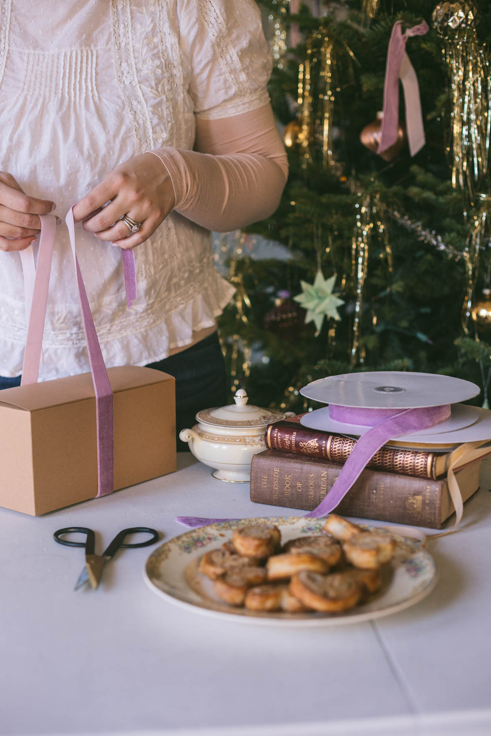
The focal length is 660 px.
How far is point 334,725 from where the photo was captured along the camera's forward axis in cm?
38

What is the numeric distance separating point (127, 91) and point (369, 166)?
3.33 feet

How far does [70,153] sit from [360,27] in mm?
1049

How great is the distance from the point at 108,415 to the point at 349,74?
125 centimetres

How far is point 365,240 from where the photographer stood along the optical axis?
163 centimetres

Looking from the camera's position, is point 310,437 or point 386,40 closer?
point 310,437

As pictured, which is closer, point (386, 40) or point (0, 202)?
point (0, 202)

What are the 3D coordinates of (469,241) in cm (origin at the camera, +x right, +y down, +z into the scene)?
(51, -29, 151)

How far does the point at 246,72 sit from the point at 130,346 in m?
0.44

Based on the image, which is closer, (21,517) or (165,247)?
(21,517)

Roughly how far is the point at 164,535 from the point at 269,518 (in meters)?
0.11

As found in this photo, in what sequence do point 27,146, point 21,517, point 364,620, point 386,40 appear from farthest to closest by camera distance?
point 386,40
point 27,146
point 21,517
point 364,620

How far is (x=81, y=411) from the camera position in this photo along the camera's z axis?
2.43ft

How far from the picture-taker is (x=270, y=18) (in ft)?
6.47

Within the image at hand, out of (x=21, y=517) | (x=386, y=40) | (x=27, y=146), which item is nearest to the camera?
(x=21, y=517)

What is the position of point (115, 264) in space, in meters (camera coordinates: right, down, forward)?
(-0.18, -0.15, 0.94)

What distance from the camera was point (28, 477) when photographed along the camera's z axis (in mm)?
703

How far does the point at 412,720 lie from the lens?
1.25 ft

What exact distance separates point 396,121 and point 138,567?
3.94ft

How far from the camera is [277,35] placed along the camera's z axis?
1.91m

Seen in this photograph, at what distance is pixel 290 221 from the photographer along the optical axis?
1.72m

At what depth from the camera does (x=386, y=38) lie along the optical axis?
1.49m

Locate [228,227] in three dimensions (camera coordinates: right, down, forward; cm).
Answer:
(-3, -22, 103)
